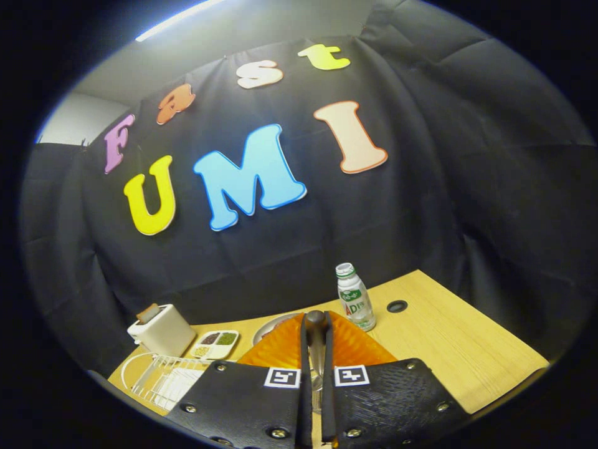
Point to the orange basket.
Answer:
[349, 346]

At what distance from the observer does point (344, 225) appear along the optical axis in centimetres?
63.3

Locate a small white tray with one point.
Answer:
[216,344]

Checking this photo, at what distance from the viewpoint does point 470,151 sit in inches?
15.67

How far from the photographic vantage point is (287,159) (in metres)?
0.64

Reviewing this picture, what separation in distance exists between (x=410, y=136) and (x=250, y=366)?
2.462 feet

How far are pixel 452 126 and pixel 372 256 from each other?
0.56 metres

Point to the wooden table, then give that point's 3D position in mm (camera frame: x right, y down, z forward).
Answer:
[461, 349], at (286, 258, 206)

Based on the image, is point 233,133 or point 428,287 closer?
point 428,287

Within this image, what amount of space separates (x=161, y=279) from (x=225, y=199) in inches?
19.64

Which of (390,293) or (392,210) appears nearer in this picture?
(390,293)

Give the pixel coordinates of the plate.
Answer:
(269, 328)

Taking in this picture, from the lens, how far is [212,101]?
64.9 cm

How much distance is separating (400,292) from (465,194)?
0.42m

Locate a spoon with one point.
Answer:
[316, 321]

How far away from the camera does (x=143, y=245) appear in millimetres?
701

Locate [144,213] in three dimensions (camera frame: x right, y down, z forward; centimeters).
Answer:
(-67.1, -6.2, 69.9)

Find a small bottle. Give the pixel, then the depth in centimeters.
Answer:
(355, 305), 38.0 centimeters

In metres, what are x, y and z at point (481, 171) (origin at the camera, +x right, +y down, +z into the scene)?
(0.514, -0.187, 0.391)

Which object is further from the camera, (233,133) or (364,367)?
(233,133)

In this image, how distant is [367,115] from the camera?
58.5cm

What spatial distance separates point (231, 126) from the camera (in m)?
0.65

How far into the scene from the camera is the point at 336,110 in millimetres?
596
